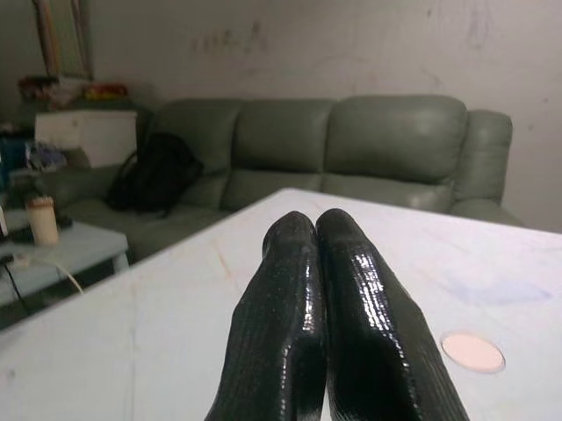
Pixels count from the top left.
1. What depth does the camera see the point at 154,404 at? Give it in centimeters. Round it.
26cm
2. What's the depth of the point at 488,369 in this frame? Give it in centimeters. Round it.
29cm
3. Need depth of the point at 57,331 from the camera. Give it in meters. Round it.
0.34m
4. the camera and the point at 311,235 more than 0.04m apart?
Yes
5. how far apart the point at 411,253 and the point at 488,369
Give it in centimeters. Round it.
23cm
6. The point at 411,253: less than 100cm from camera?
Yes
